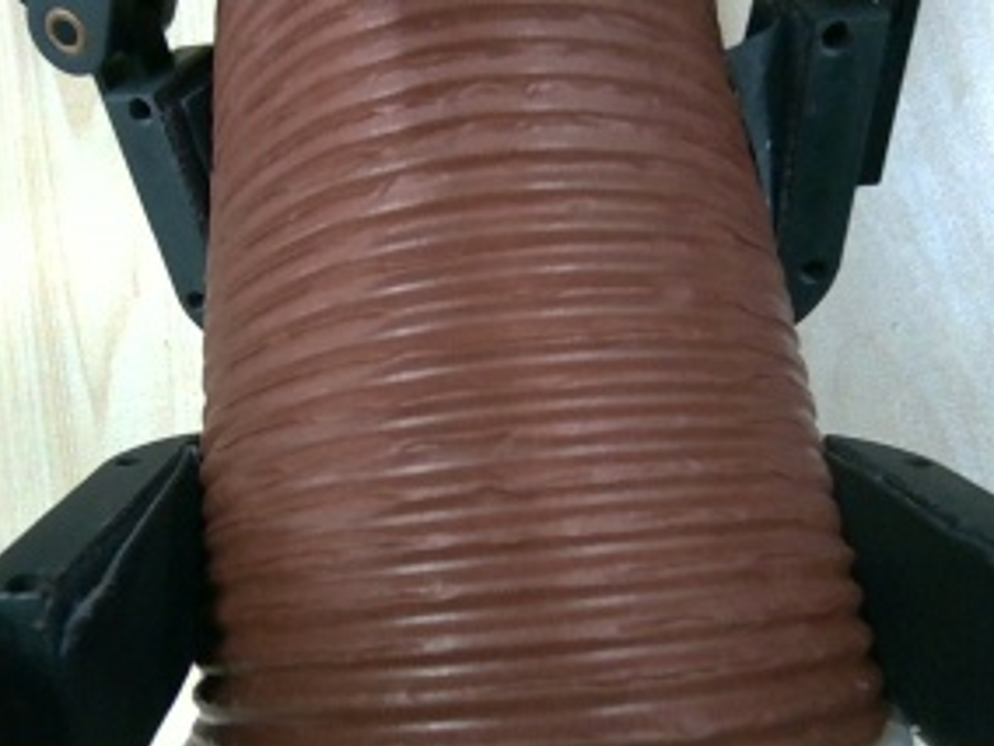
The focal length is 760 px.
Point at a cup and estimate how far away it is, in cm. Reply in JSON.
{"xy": [502, 264], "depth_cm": 6.7}
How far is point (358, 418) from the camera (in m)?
0.067
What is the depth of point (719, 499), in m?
0.065
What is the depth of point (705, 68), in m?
0.080
